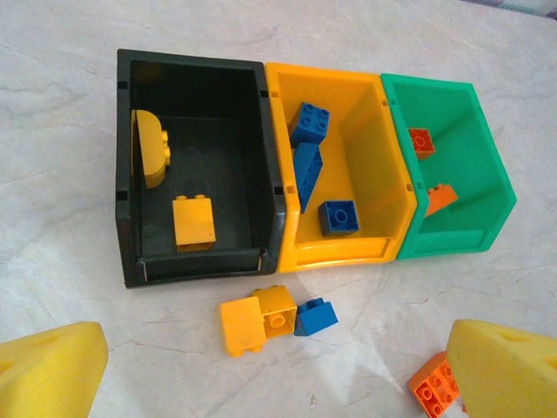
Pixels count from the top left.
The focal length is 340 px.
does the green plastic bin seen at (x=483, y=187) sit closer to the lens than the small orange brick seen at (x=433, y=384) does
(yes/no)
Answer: No.
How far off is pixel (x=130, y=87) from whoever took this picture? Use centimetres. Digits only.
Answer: 26.3
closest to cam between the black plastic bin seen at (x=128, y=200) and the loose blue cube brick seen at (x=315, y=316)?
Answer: black plastic bin
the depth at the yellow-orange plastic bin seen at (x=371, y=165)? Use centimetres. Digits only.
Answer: 34.4
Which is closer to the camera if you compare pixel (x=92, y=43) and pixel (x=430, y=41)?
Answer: pixel (x=92, y=43)
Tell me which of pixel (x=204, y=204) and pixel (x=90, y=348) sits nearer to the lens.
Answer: pixel (x=90, y=348)
